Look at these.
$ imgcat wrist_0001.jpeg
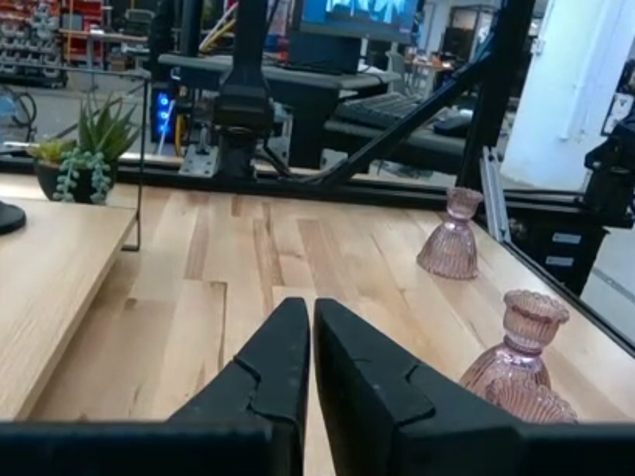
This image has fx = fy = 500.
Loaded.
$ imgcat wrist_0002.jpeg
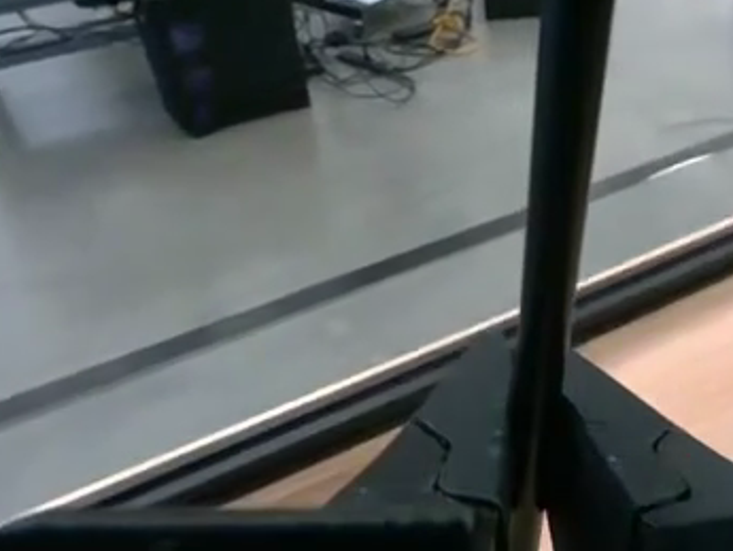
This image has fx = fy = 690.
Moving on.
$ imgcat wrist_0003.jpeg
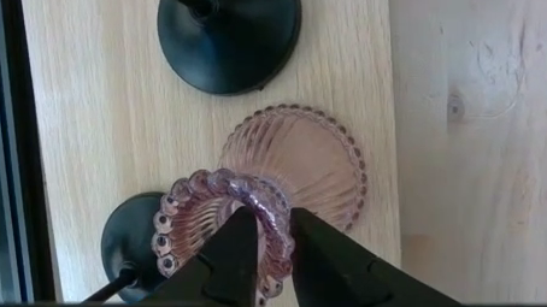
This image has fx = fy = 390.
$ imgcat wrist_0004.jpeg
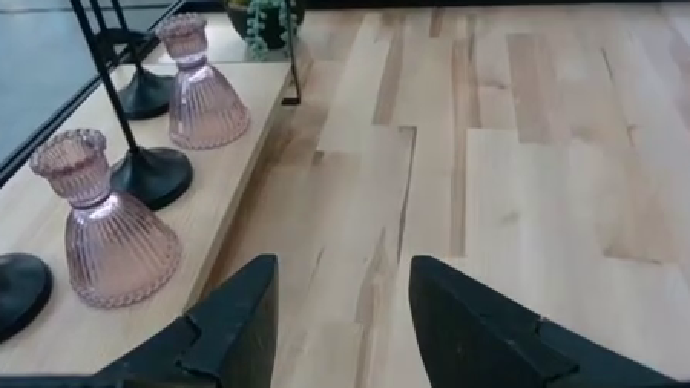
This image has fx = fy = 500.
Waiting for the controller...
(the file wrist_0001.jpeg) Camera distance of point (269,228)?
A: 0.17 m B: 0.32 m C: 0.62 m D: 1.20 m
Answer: C
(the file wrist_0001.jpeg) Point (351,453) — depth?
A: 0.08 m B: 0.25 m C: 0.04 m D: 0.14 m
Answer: A
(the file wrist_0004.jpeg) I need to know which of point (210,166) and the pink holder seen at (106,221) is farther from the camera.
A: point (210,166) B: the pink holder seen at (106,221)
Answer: A
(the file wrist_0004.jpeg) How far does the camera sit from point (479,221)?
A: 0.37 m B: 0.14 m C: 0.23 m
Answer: A
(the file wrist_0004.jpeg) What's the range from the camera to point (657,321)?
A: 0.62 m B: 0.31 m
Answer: B
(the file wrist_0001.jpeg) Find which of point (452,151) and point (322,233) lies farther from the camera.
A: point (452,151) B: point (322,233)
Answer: A
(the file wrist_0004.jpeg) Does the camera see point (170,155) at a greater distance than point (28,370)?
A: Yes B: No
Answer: A
